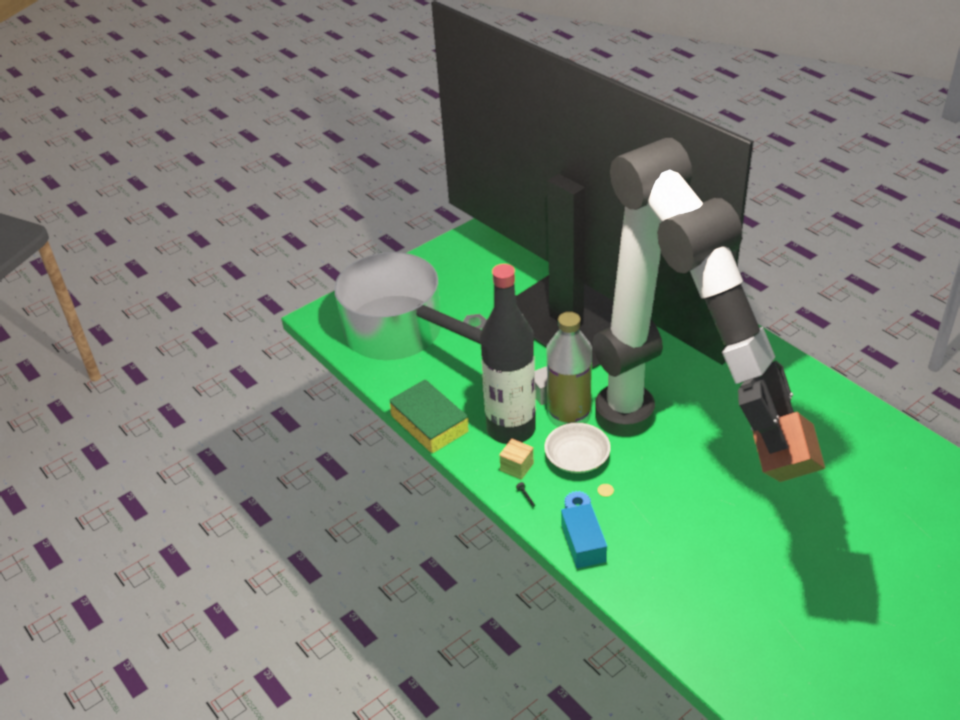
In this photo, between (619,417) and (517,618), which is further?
(517,618)

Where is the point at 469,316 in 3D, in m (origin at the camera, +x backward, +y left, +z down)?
(-1.866, 0.018, -0.073)

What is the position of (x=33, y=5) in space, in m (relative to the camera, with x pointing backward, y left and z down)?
(-4.558, 1.826, -1.449)

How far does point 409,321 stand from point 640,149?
1.822 feet

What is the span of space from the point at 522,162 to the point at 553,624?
0.97m

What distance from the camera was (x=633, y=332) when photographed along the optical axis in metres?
1.55

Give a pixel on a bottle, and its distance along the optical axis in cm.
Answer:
(508, 364), 156.1 cm

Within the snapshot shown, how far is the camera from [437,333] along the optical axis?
1860 mm

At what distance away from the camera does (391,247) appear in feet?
10.51

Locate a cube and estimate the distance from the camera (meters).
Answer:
(516, 459), 1.601 meters

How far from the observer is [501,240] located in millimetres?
2052

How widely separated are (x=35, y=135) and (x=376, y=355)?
8.168 ft

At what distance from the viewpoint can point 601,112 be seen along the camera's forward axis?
1.56 metres

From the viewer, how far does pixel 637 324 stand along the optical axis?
1.54 meters

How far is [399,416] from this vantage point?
5.590 ft

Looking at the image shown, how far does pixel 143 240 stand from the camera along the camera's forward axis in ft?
10.81

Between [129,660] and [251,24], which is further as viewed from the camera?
[251,24]

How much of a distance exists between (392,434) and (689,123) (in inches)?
54.59

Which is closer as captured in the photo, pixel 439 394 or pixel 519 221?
pixel 439 394
